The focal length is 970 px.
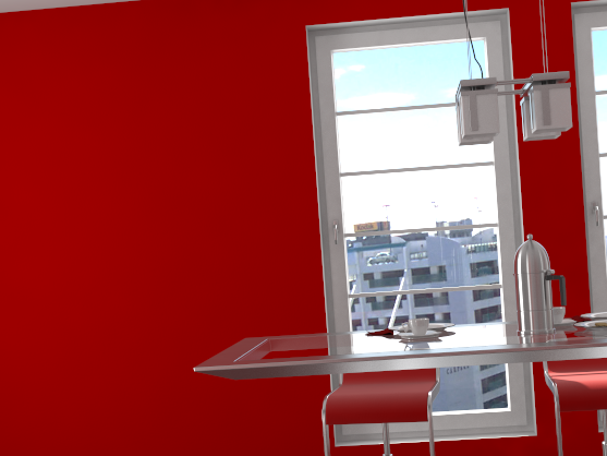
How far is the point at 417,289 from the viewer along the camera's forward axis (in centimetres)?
489

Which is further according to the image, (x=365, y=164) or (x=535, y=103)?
(x=365, y=164)

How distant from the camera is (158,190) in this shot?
4916 mm

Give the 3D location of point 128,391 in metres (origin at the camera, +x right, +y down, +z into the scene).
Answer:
(-0.89, 0.83, 4.91)

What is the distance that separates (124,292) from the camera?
16.2ft

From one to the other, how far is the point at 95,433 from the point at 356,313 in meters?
1.47

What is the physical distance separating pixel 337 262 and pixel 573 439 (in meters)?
1.46

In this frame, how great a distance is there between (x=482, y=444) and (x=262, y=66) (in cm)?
217

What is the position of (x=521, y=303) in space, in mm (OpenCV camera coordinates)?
(631, 219, 2771)

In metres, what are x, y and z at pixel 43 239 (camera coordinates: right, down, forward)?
(-1.33, 0.06, 4.97)

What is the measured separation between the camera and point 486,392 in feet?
15.9

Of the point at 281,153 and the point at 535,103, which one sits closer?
the point at 535,103

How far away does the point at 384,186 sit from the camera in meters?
4.92

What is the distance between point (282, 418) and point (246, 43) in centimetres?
189

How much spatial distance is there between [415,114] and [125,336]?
1.85 m

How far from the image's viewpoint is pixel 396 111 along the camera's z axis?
16.1ft

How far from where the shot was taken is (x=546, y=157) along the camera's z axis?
4707 millimetres

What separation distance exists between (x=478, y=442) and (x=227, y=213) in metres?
1.69

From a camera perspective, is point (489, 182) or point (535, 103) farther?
point (489, 182)

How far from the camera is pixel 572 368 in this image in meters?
3.74

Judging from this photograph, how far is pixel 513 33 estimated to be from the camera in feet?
15.5
